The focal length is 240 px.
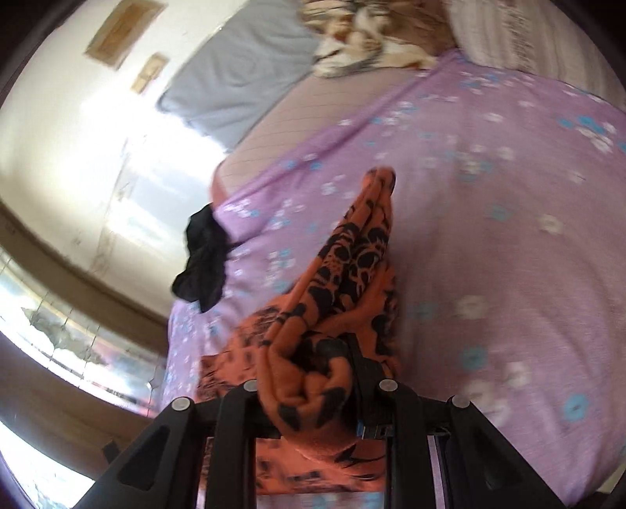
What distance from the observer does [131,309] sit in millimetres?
1015

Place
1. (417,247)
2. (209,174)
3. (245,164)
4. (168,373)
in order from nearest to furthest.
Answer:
(417,247), (245,164), (168,373), (209,174)

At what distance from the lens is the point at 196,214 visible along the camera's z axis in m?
0.71

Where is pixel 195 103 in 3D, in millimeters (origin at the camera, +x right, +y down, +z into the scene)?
(-377, -530, 536)

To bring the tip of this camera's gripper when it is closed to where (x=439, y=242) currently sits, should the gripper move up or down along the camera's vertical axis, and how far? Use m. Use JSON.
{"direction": "up", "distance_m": 0.070}

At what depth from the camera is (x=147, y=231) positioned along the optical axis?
3.002 feet

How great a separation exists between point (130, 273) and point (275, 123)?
1.13 metres

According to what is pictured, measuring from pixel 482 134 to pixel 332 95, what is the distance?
1.250ft

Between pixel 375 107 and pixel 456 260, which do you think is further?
pixel 375 107

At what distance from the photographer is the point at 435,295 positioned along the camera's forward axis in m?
0.21

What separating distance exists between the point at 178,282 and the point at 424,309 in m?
0.69

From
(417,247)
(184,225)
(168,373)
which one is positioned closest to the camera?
(417,247)

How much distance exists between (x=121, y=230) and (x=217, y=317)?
2.742ft

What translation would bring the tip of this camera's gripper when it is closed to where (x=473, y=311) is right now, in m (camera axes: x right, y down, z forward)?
(0.130, -0.006, 0.041)

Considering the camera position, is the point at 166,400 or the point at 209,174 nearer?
the point at 166,400

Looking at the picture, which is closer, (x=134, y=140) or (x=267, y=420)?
(x=267, y=420)

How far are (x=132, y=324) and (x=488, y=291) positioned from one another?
140.7 centimetres

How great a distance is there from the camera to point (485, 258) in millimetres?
181

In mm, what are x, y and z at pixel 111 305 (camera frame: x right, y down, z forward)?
(-1088, 162, 922)

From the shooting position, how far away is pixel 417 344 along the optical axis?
0.19 m

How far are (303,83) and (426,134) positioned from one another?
1.300ft

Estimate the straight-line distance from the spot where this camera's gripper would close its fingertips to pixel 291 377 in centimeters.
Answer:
5.5

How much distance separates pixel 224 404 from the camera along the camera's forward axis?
2.63 inches

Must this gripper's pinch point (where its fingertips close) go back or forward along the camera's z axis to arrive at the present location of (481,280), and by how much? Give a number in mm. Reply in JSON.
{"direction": "forward", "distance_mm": 48}

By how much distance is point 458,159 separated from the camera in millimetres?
254

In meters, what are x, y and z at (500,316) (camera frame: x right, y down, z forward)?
(0.146, 0.033, 0.149)

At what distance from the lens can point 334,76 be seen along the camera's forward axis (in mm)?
438
